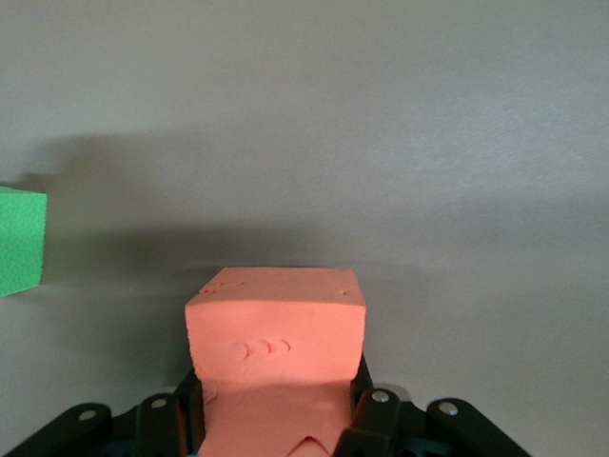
If I'm looking through this camera, how far away is the surface at 453,307?
[1] 22 cm [2] 10 cm [3] 15 cm
[1]
What's the camera's distance to the orange cube seen at 275,333?
[1] 12 cm [2] 8 cm [3] 26 cm [4] 18 cm
[1]
Looking at this photo, is the surface at 21,25 farther from the camera than the surface at 324,433?
[1] No [2] Yes
[2]
Tell me how far into the scene the surface at 457,285 sits, measured from the camera.
[1] 22 cm [2] 41 cm [3] 78 cm
[1]
does the camera sit more than 54 cm from the surface at 93,383
[1] No [2] Yes
[1]
8 cm: is the surface at 223,393 farther than that from the camera?
[1] Yes [2] No
[1]
Could you estimate how far the surface at 312,350 is from the camera?
[1] 12 cm [2] 48 cm [3] 96 cm [4] 24 cm
[1]
